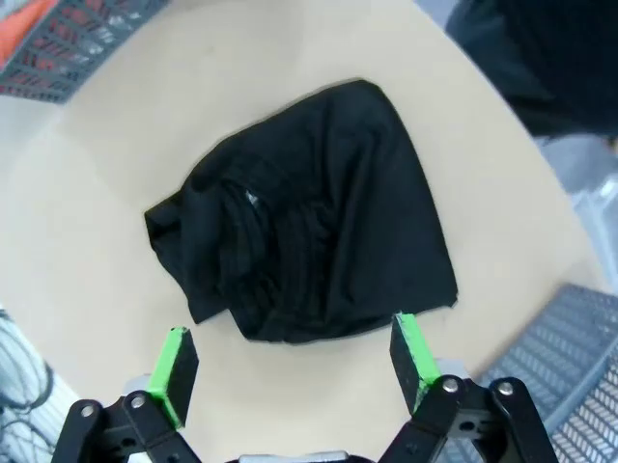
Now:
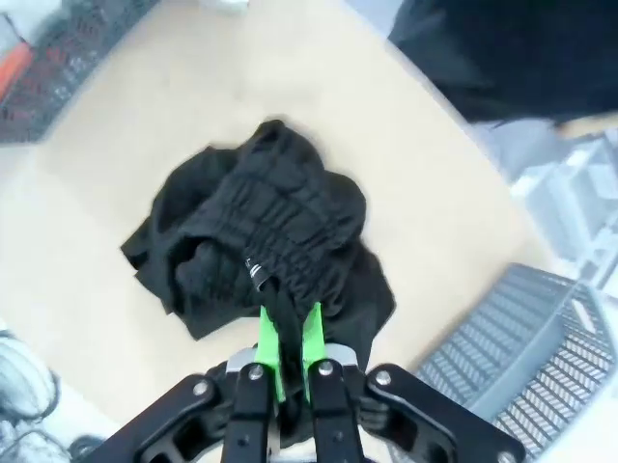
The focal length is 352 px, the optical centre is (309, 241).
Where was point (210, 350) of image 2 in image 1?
[229, 357]
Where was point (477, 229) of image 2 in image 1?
[535, 243]
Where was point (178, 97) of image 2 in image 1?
[224, 67]
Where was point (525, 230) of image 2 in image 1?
[580, 249]
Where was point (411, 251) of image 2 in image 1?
[467, 262]
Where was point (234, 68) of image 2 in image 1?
[289, 41]
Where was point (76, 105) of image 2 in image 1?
[109, 68]
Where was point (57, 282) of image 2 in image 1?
[63, 262]
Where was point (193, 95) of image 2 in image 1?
[241, 66]
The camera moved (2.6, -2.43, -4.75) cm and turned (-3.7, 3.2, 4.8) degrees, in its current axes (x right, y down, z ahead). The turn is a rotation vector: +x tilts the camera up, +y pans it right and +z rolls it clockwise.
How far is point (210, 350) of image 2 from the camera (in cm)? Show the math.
Same point in image 1: (229, 357)
Lens distortion: too large to triangulate
Depth by eye ~ 39.2 cm
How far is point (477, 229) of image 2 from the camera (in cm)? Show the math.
Same point in image 1: (535, 243)
Lens distortion: too large to triangulate
Depth by eye ~ 39.2 cm
